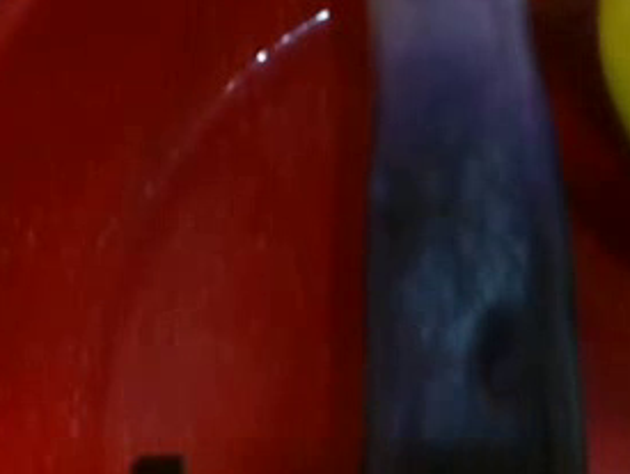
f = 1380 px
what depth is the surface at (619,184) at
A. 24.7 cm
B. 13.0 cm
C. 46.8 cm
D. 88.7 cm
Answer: A.
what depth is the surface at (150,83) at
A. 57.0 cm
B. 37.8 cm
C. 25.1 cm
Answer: C.
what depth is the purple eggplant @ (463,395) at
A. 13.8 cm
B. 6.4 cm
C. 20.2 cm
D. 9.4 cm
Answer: C.
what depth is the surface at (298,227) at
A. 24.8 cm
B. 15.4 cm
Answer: A.
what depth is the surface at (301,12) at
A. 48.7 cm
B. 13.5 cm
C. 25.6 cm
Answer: C.
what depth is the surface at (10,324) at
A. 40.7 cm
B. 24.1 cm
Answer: B.
